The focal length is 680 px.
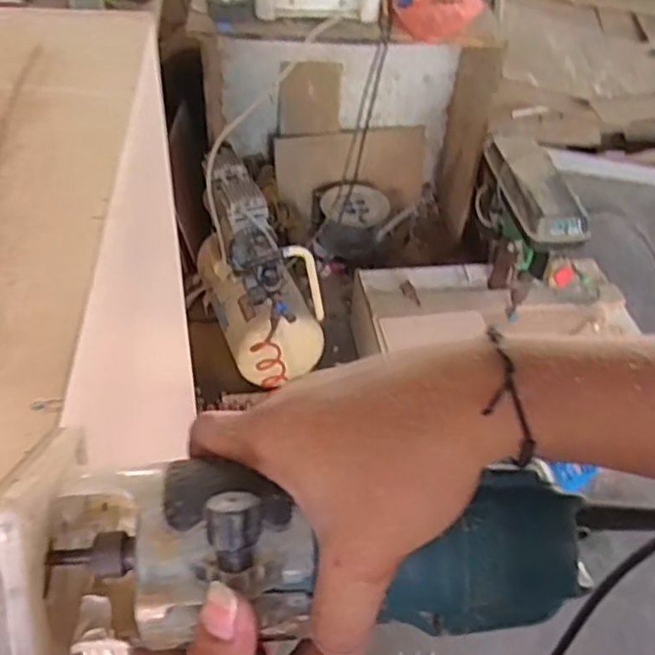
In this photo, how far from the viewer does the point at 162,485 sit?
260 mm

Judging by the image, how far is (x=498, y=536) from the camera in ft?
0.818

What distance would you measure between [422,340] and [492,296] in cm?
21.4

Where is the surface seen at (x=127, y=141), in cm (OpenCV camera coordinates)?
(-14.6, -13.5, 49.3)

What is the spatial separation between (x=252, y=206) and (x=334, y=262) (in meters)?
0.541

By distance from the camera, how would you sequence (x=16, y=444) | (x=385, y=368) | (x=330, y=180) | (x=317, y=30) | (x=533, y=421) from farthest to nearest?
(x=330, y=180)
(x=317, y=30)
(x=16, y=444)
(x=385, y=368)
(x=533, y=421)

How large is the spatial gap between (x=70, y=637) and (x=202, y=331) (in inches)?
60.64

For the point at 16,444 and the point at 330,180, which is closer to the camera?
the point at 16,444

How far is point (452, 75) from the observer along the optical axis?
2.237 metres

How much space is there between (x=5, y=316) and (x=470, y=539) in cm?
25.9

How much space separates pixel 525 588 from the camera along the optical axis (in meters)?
0.251

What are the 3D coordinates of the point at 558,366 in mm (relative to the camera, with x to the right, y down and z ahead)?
(75, 12, 220)

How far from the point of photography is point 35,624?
0.233 meters

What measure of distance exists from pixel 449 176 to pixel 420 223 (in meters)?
0.216

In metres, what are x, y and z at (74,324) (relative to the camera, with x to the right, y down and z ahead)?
(-0.132, -0.002, 0.355)

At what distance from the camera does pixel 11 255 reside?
390 mm

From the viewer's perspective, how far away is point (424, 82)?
7.265 ft

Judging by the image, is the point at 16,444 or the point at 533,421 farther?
the point at 16,444

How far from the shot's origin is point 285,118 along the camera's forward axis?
2.262 m

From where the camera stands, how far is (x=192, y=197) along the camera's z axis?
218.0cm

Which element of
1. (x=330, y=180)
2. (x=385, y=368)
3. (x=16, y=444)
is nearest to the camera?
(x=385, y=368)

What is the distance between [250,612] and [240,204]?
1481mm
